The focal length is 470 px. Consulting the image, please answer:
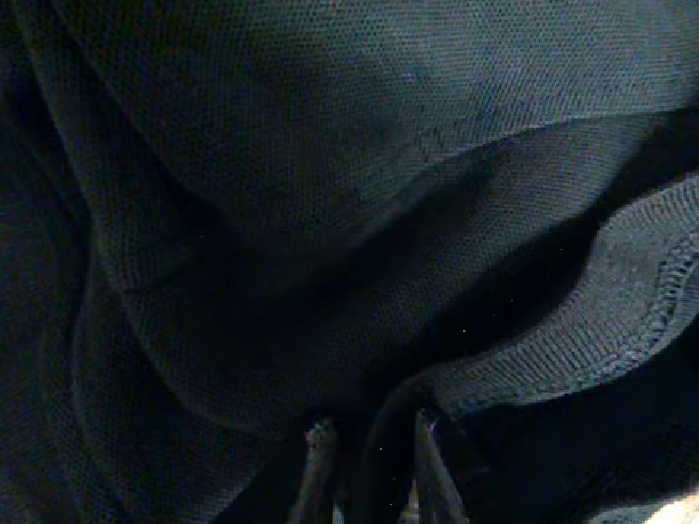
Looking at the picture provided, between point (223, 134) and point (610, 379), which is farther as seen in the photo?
point (610, 379)

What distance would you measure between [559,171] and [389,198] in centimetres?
3.9

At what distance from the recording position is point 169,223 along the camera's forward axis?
9.2 centimetres

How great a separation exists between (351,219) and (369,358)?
2.9cm

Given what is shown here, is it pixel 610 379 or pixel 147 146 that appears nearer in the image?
pixel 147 146

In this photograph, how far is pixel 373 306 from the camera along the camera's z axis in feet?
0.32

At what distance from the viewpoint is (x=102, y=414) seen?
0.322ft

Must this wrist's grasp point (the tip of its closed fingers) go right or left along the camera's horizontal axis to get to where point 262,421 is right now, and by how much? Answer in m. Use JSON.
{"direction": "left", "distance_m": 0.022}

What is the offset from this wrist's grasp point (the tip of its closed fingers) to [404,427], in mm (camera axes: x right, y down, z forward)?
(7, 0, 1)

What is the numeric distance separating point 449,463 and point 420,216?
0.05 m

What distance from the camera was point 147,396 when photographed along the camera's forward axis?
0.10 metres

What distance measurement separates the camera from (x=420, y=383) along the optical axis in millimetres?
94

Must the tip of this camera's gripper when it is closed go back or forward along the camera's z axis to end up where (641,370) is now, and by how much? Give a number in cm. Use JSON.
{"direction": "forward", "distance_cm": 2.0}

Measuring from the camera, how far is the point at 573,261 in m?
0.10

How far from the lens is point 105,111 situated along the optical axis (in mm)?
86

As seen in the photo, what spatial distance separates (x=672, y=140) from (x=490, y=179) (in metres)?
0.05

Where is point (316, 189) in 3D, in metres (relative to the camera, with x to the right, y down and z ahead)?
(-0.006, -0.014, 0.095)

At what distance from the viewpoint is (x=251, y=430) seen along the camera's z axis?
9.9 cm

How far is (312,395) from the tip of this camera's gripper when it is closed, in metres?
0.01

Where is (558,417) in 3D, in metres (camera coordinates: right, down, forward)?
(0.050, 0.037, 0.110)

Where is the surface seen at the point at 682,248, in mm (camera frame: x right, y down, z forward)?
(76, -3, 103)

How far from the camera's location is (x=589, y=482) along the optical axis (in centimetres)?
10.5

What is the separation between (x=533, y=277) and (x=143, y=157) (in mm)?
84

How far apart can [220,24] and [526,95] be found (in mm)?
62
